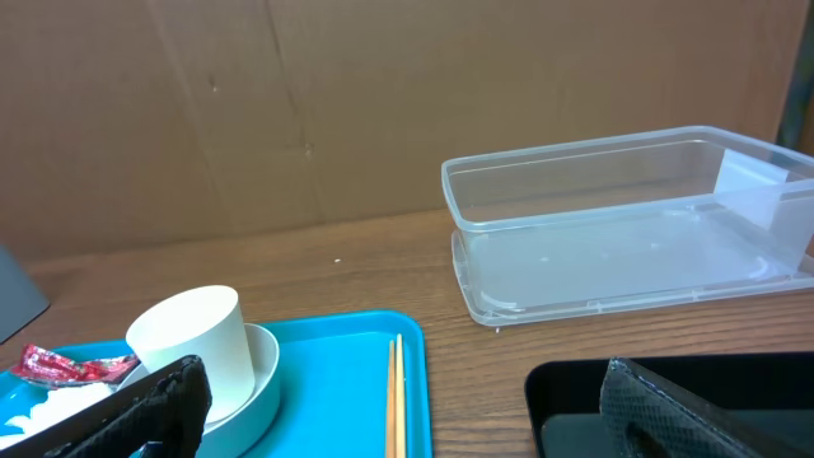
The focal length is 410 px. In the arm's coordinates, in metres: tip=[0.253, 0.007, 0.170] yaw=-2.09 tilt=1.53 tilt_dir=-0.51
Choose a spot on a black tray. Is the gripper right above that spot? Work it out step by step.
Black tray: pixel (758, 386)
Where the gripper would land: below the picture
Offset right in the picture ≈ 0.200 m
Offset up in the picture ≈ 0.118 m
Picture right, in the arm's axes = (cos(yaw), sin(yaw)) = (cos(-2.09), sin(-2.09)) = (-0.496, -0.868)
Picture up, in the arm's axes = (-sin(yaw), cos(yaw)) = (0.868, -0.496)
Move = offset right × picture right + offset up × picture up = 0.200 × (-0.496, -0.868) + 0.118 × (0.868, -0.496) = (0.003, -0.232) m
Goal = tip + move = (0.253, 0.007) + (0.003, -0.232) = (0.256, -0.225) m
Length of the move = √(0.003² + (-0.232)²) = 0.232 m
Lined up (within 0.02 m)? 0.232 ≥ 0.02, so no
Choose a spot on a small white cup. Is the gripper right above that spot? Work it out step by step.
Small white cup: pixel (168, 326)
Where the gripper would land: below the picture
Offset right in the picture ≈ -0.194 m
Offset up in the picture ≈ 0.171 m
Picture right, in the arm's axes = (cos(yaw), sin(yaw)) = (cos(-2.09), sin(-2.09)) = (-0.496, -0.868)
Picture up, in the arm's axes = (-sin(yaw), cos(yaw)) = (0.868, -0.496)
Move = offset right × picture right + offset up × picture up = -0.194 × (-0.496, -0.868) + 0.171 × (0.868, -0.496) = (0.245, 0.084) m
Goal = tip + move = (0.253, 0.007) + (0.245, 0.084) = (0.498, 0.091) m
Length of the move = √(0.245² + 0.084²) = 0.259 m
Lined up (within 0.02 m)? 0.259 ≥ 0.02, so no
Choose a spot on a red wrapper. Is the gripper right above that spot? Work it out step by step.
Red wrapper: pixel (46, 369)
Where the gripper would land: below the picture
Offset right in the picture ≈ -0.350 m
Offset up in the picture ≈ 0.199 m
Picture right, in the arm's axes = (cos(yaw), sin(yaw)) = (cos(-2.09), sin(-2.09)) = (-0.496, -0.868)
Picture up, in the arm's axes = (-sin(yaw), cos(yaw)) = (0.868, -0.496)
Move = offset right × picture right + offset up × picture up = -0.350 × (-0.496, -0.868) + 0.199 × (0.868, -0.496) = (0.346, 0.205) m
Goal = tip + move = (0.253, 0.007) + (0.346, 0.205) = (0.599, 0.212) m
Length of the move = √(0.346² + 0.205²) = 0.402 m
Lined up (within 0.02 m)? 0.402 ≥ 0.02, so no
